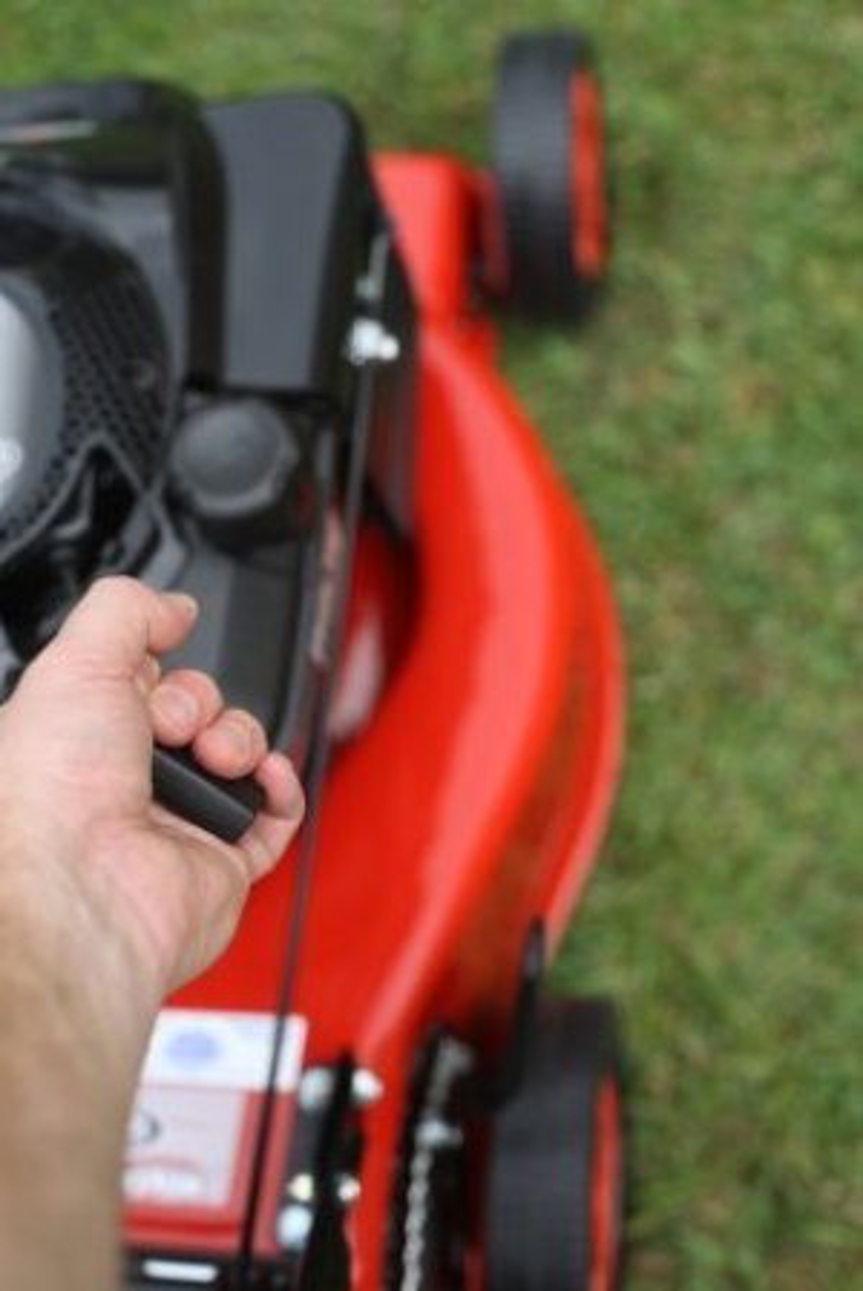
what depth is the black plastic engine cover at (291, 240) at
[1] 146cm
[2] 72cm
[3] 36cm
1
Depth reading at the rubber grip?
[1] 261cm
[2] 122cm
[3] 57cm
2
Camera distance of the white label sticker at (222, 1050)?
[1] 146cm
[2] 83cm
1
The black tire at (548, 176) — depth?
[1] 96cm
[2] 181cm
2
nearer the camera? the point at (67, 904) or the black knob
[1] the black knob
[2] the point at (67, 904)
2
